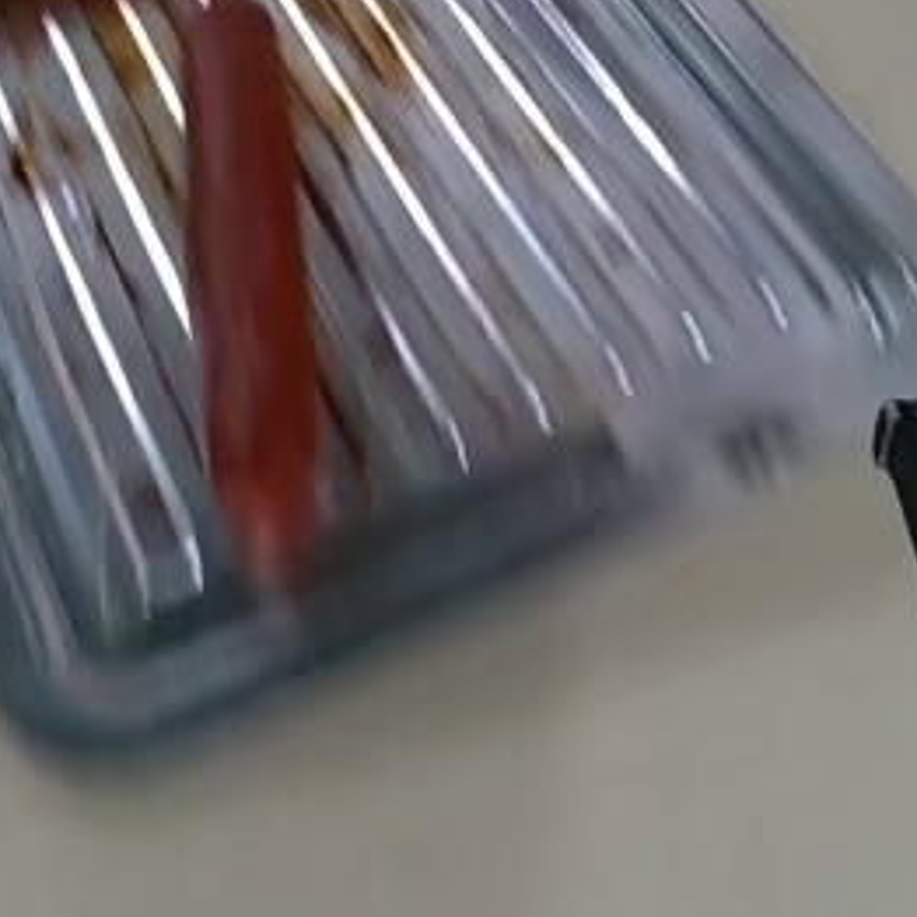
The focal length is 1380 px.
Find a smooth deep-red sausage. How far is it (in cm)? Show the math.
Location: (239, 274)
Edges: (194, 297), (305, 285)
Size in pixels = √((305 - 194)² + (297 - 285)²) = 112 px
True size ≈ 1.6 cm
Distance from the camera = focal length × true size / size in pixels = 1380 × 1.6 / 112 = 19.7 cm
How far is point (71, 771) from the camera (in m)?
0.177
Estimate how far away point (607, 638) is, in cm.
18.7
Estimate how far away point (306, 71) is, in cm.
23.6
